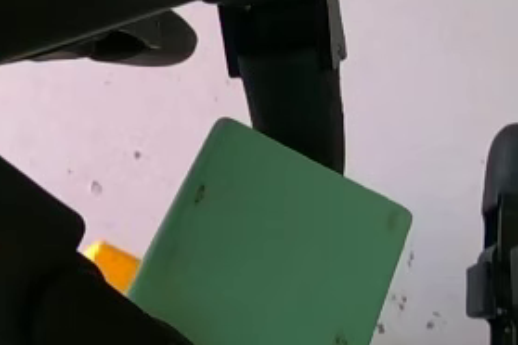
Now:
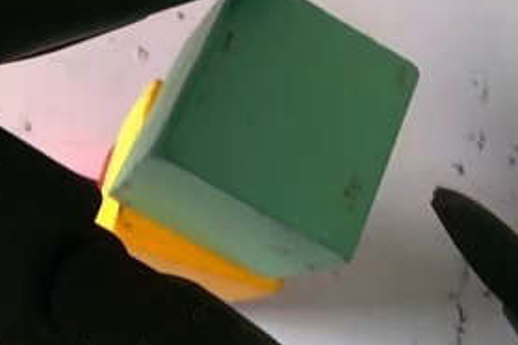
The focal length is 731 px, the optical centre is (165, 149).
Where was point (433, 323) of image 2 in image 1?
out of view
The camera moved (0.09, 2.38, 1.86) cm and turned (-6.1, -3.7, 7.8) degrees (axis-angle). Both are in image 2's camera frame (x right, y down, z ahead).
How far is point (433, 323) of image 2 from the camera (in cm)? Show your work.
Same point in image 1: out of view, so can't triangulate
Depth ≈ 31.5 cm
